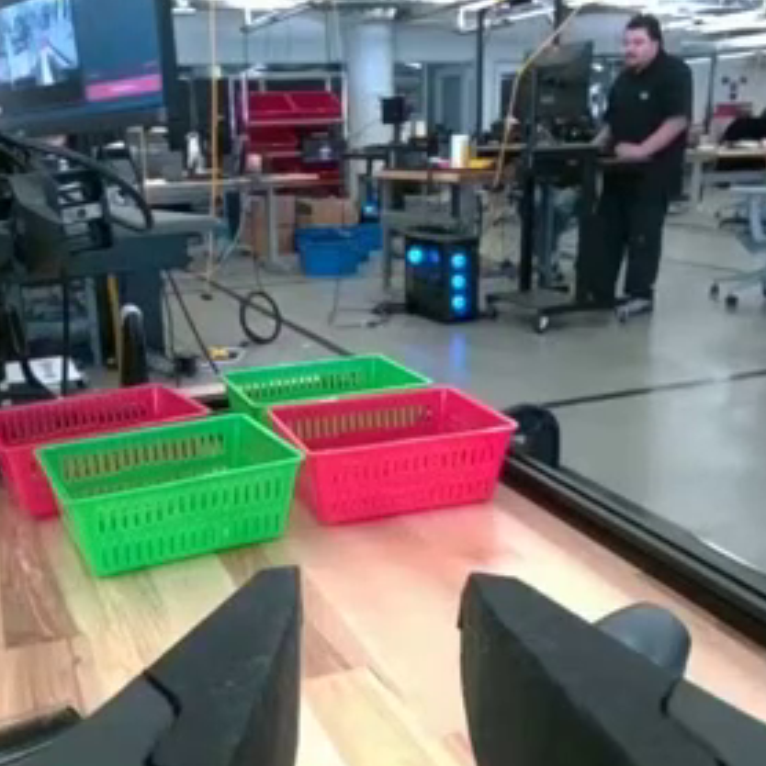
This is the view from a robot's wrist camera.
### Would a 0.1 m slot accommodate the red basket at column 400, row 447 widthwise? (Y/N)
N

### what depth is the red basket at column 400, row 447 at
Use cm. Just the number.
58.7

